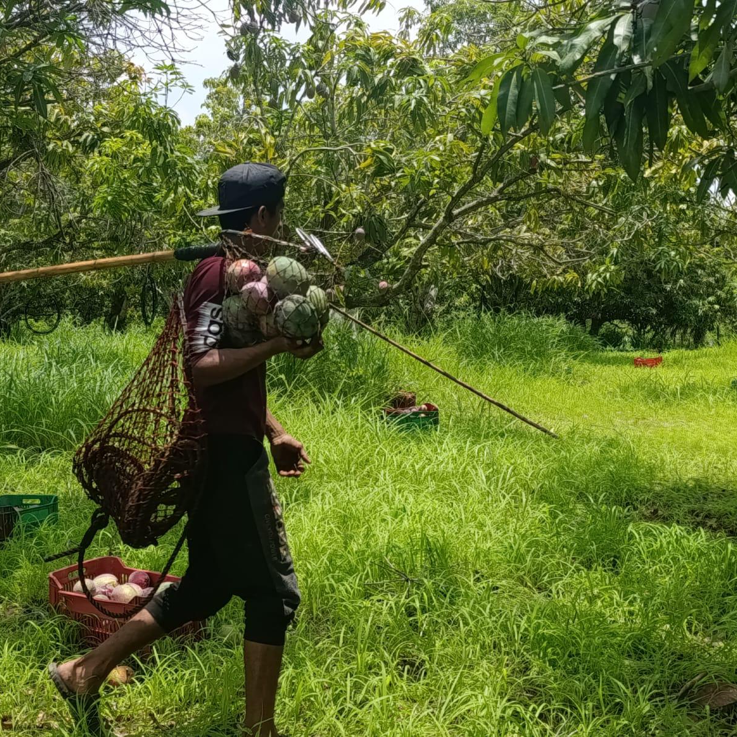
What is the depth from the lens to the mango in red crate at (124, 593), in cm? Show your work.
Edges: (110, 597), (141, 590)
Actual size across the line of sight ~ 11.8 cm
Size in the image = sqrt((141 - 110)**2 + (597 - 590)**2) = 32 px
Focal length ~ 820 px
Depth = focal length * actual size / size in the image = 820 * 11.8 / 32 = 302.4 cm
